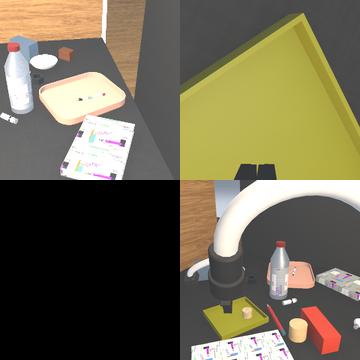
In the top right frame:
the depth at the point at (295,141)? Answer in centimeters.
17.3 centimeters.
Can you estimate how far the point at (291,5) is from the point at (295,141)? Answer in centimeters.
7.8 centimeters.
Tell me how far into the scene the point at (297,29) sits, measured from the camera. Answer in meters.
0.155 meters.
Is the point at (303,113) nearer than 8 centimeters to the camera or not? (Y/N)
N.
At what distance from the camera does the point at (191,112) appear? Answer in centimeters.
14.7 centimeters.
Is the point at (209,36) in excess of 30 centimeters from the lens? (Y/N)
N.
